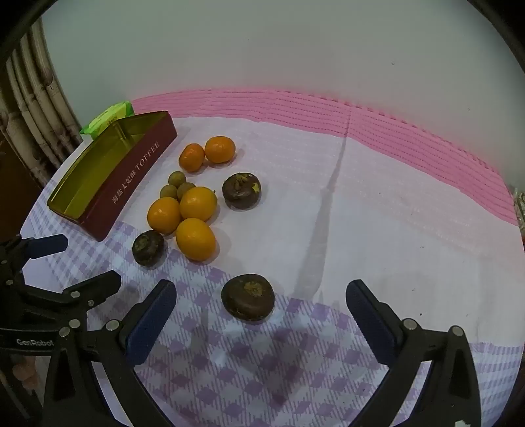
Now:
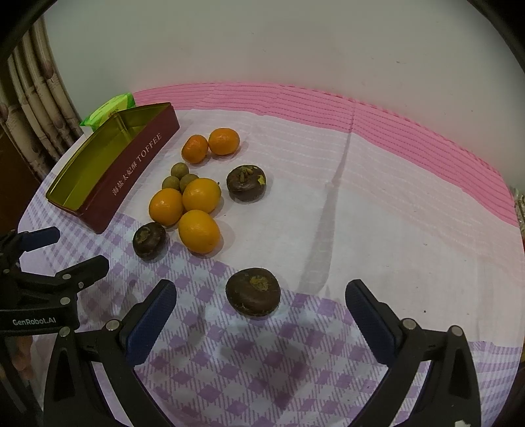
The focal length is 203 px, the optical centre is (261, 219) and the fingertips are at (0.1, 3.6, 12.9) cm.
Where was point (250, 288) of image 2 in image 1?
[245, 293]
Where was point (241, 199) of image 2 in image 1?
[237, 207]
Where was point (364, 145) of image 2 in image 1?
[359, 149]
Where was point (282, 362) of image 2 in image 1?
[277, 365]
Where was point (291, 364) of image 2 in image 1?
[285, 367]
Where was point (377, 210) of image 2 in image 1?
[373, 213]
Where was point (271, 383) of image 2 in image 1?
[267, 386]
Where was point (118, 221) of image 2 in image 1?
[118, 229]
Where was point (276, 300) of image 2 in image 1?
[270, 305]
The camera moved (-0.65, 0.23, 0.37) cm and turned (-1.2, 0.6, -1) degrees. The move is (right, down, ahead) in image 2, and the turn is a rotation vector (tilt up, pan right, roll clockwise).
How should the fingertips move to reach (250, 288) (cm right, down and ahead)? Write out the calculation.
Same point in image 1: (245, 293)
Lens distortion: small
With the camera's turn undone = (245, 293) rotated by (1.2, -0.6, 1) degrees = (242, 288)
Shift in x = 242 - 250 = -8 px, too small to triangulate
Depth ~ 13.6 cm
Right of the camera ~ -0.7 cm
Down from the camera ~ 4.8 cm
From the fingertips = (right, down, depth) - fingertips = (-0.7, 4.8, 13.6) - (0.1, 3.6, 12.9) = (-0.8, 1.2, 0.7) cm
If I closed now, would that point be between the fingertips? maybe
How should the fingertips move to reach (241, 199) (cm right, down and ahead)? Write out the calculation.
Same point in image 1: (237, 207)
Lens distortion: small
With the camera's turn undone = (237, 207) rotated by (1.2, -0.6, 1) degrees = (235, 202)
Shift in x = 235 - 241 = -6 px, too small to triangulate
Depth ~ 20.4 cm
Right of the camera = (x - centre x) * depth / focal length = (241 - 261) * 20.4 / 203 = -2.0 cm
Down from the camera = (y - centre y) * depth / focal length = (199 - 219) * 20.4 / 203 = -2.0 cm
From the fingertips = (right, down, depth) - fingertips = (-2.0, -2.0, 20.4) - (0.1, 3.6, 12.9) = (-2.1, -5.6, 7.5) cm
If I closed now, would that point be between the fingertips? no
